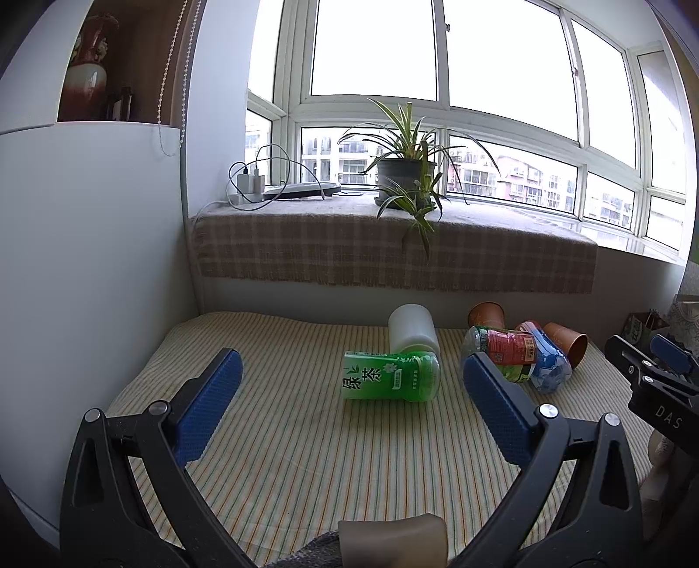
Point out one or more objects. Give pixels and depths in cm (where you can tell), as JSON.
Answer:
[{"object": "plaid-covered window sill", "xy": [393, 249]}, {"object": "white cup", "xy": [413, 330], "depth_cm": 35.2}, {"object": "striped cloth table", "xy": [306, 437], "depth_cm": 25.9}, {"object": "white cabinet", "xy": [88, 262]}, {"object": "potted plant", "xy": [406, 175], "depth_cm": 55.0}, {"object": "green tea bottle", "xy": [389, 377], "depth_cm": 29.1}]

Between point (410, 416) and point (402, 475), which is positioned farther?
point (410, 416)

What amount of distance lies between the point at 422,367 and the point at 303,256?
0.990 feet

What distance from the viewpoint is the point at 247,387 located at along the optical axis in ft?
1.053

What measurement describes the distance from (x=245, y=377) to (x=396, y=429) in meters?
0.214

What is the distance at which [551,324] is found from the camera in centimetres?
38.7

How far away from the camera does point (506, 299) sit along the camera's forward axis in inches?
19.57

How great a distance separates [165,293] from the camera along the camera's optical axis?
1.443ft

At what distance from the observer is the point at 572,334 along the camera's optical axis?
32.8 cm

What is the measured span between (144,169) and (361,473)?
0.548 m

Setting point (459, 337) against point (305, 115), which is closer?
point (459, 337)

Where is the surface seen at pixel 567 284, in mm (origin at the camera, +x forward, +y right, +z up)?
(468, 495, -17)

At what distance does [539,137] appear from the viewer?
979mm

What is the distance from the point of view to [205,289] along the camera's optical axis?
0.537m

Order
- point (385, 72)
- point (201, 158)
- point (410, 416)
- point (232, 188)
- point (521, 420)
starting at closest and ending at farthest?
1. point (521, 420)
2. point (410, 416)
3. point (201, 158)
4. point (232, 188)
5. point (385, 72)

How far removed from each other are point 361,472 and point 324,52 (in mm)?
1441

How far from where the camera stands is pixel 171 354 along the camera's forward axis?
0.359 meters

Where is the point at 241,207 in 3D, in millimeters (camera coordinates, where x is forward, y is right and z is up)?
(553, -243, 155)
